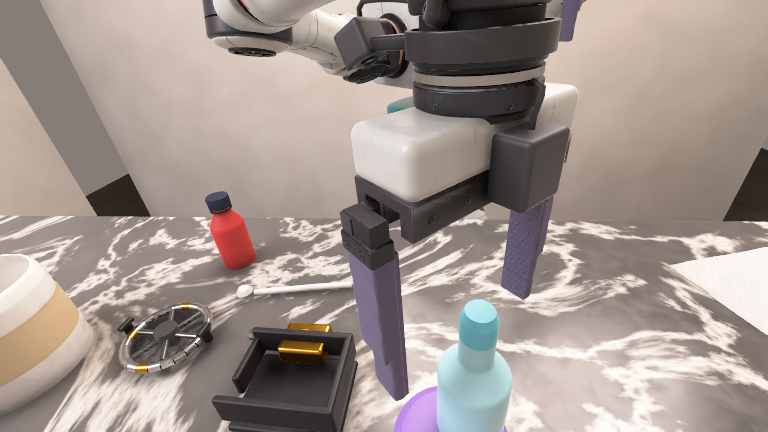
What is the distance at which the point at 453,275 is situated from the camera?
1.704 feet

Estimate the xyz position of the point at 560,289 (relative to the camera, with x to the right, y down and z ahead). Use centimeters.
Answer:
(25.2, 10.5, 47.7)

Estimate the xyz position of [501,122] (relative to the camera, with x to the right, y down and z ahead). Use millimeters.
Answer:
(53, -42, 151)

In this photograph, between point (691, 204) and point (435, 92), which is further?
point (691, 204)

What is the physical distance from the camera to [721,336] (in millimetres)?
394

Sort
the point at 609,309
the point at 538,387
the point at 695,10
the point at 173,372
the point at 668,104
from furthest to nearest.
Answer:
the point at 668,104 > the point at 695,10 > the point at 609,309 > the point at 173,372 > the point at 538,387

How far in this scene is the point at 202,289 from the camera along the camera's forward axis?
1.765ft

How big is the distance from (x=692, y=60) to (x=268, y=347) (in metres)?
2.091

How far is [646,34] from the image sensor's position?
4.891ft

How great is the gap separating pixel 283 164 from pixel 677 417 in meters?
2.063

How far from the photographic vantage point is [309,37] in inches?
16.34

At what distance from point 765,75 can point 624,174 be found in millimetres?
659

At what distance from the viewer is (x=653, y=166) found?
1785 mm

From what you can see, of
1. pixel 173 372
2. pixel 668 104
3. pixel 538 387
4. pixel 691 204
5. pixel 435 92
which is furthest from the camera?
pixel 691 204

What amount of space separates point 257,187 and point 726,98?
256.6cm

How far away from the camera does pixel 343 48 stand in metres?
0.207

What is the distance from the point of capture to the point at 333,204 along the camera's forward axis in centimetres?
220.1

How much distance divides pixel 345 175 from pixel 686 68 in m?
1.771

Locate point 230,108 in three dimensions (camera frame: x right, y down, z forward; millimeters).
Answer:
(-898, -629, 1952)

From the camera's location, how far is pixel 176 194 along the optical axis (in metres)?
2.344

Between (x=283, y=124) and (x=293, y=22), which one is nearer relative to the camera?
(x=293, y=22)

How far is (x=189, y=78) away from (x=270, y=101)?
0.476 metres

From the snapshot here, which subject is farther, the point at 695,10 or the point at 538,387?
the point at 695,10
